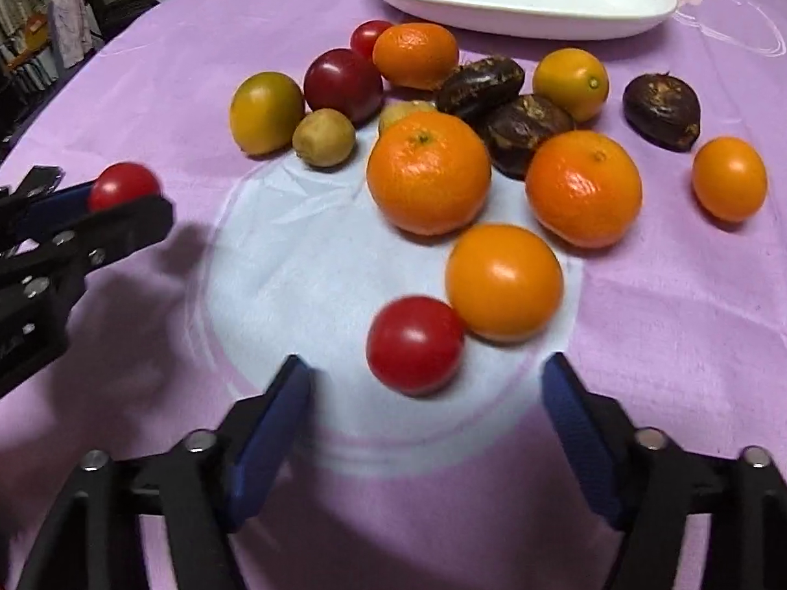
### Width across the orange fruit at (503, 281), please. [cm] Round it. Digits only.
4

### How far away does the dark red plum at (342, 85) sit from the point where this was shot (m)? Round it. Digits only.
0.17

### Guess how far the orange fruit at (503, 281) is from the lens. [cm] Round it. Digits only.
11

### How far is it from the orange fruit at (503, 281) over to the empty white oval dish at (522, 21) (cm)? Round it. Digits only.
17

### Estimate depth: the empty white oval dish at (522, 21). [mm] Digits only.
192

